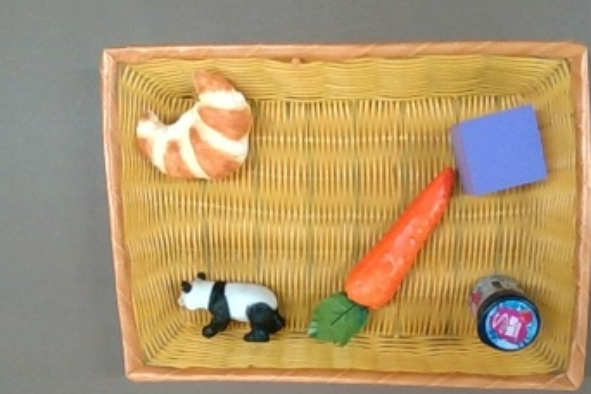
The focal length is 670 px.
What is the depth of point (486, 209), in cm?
60.4
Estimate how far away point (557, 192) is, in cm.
56.7
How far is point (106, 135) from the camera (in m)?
0.563
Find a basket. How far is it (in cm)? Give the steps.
Position in the image: (353, 120)
Edge pixels: (111, 215), (590, 215)
Span in pixels = 590 - 111 = 479 px
True span ≈ 40.1 cm
Distance from the camera = focal length · true span / span in pixels = 670 · 40.1 / 479 = 56.1 cm
